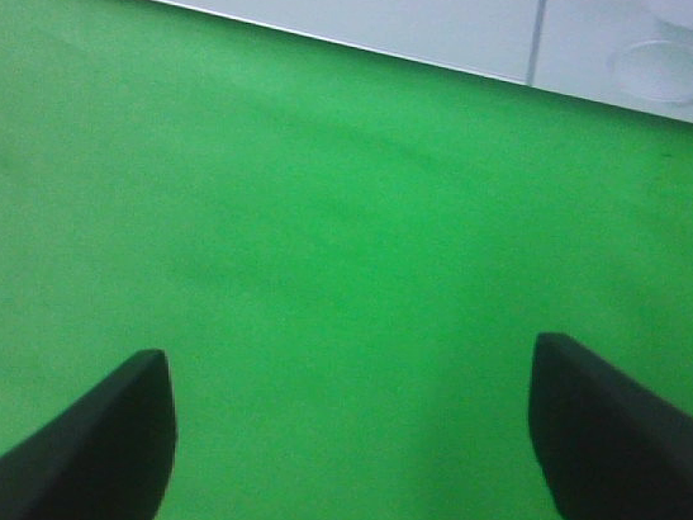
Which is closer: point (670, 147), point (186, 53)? point (670, 147)
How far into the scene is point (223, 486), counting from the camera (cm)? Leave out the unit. 25.6
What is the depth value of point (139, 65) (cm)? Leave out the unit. 32.6
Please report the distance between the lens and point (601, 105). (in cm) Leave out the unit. 27.6
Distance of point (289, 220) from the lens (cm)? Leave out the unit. 28.5
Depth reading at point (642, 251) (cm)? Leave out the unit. 25.7
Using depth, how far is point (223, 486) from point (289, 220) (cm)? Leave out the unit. 11.3
